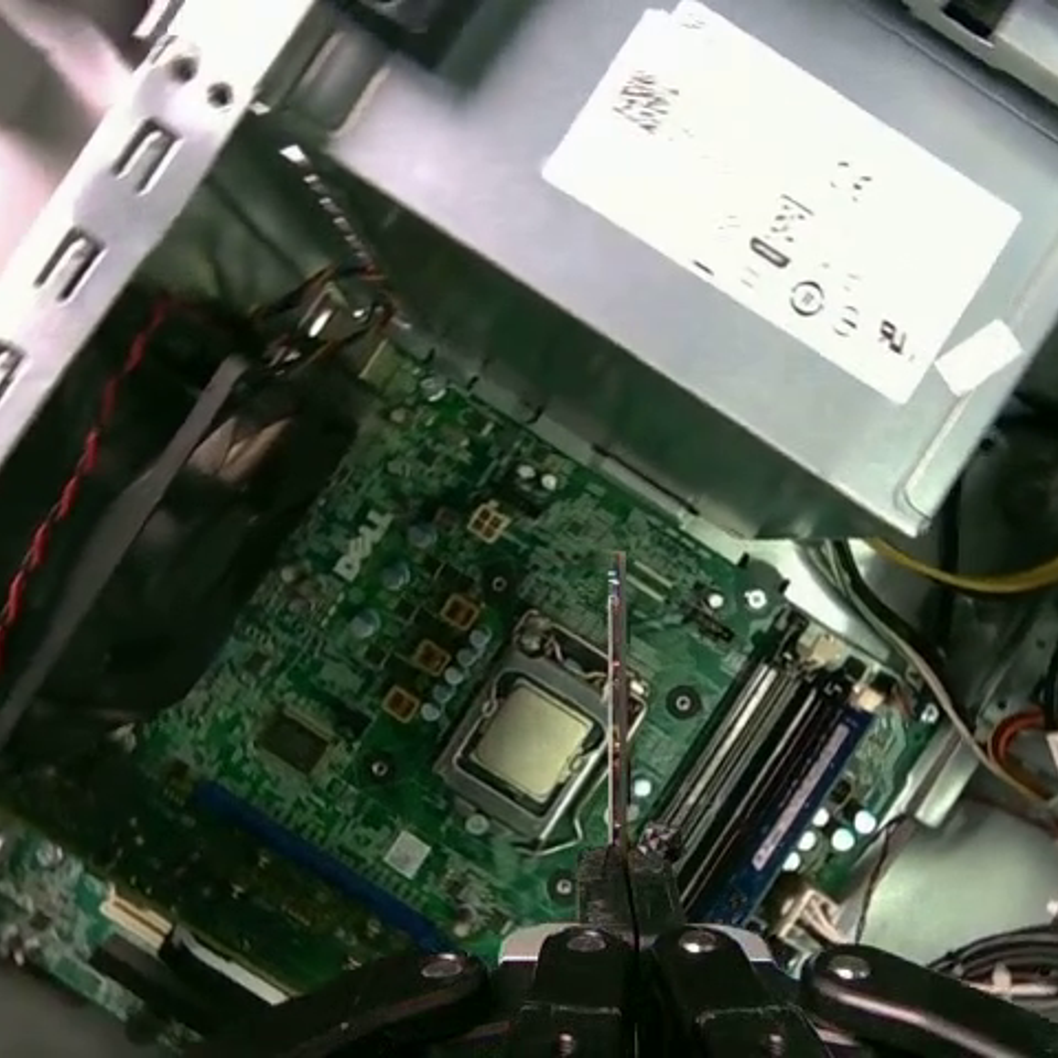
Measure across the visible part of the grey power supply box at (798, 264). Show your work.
Physical size ≈ 11.9 cm
Endpoints: (455, 47), (1006, 396)
Apparent size = √((1006 − 455)² + (396 − 47)²) = 652 px
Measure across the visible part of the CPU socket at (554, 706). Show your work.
Physical size ≈ 6.7 cm
Endpoints: (490, 816), (591, 646)
Apparent size = √((591 − 490)² + (816 − 646)²) = 198 px
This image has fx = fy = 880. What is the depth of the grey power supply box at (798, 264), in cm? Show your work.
Distance = focal length × physical size / apparent size = 880 × 11.9 / 652 = 16.1 cm
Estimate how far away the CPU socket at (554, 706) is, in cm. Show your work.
Distance = focal length × physical size / apparent size = 880 × 6.7 / 198 = 29.8 cm
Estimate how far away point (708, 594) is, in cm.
30.1
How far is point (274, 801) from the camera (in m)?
0.298
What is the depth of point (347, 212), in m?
0.190
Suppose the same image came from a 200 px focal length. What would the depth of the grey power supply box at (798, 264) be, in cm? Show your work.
Distance = focal length × physical size / apparent size = 200 × 11.9 / 652 = 3.7 cm
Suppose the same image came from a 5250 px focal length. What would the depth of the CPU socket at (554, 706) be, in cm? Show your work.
Distance = focal length × physical size / apparent size = 5250 × 6.7 / 198 = 177.7 cm
